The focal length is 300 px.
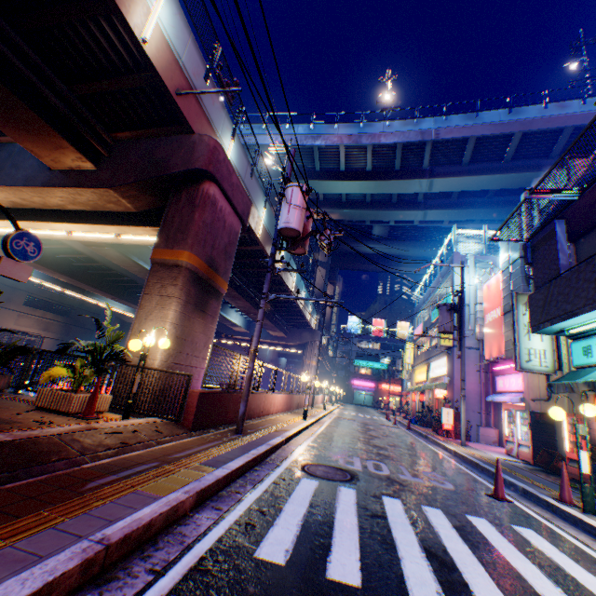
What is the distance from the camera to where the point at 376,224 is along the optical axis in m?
41.4

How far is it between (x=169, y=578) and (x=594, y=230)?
1243 centimetres

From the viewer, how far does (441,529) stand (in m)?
4.54

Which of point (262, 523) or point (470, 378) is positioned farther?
point (470, 378)

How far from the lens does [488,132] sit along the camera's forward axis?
25672mm

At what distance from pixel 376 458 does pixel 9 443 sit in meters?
8.69

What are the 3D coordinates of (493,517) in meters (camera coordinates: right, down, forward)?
(3.58, 4.03, 5.47)

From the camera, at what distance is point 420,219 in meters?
36.2

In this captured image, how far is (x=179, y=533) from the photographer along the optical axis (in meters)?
3.25

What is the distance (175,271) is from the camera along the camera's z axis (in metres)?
9.52

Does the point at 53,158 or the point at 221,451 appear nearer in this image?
the point at 221,451

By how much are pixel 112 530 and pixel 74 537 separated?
29 cm

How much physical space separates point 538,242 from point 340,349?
65186 mm

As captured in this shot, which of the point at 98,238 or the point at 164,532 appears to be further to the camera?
the point at 98,238

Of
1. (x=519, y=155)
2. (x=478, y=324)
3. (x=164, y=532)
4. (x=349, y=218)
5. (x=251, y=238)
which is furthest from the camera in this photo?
(x=349, y=218)

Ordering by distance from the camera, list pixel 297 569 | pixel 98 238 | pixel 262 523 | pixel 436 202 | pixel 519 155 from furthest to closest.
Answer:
pixel 436 202 > pixel 519 155 > pixel 98 238 > pixel 262 523 > pixel 297 569

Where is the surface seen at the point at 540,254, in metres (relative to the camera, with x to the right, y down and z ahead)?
(7.54, -1.35, 9.26)

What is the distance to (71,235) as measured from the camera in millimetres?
12836

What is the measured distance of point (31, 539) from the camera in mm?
2430

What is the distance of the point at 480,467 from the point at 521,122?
93.4ft

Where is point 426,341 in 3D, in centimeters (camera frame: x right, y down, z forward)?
(1249, 419, 2886)

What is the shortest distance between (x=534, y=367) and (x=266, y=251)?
14.6 m

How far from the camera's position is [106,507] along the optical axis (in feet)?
10.3
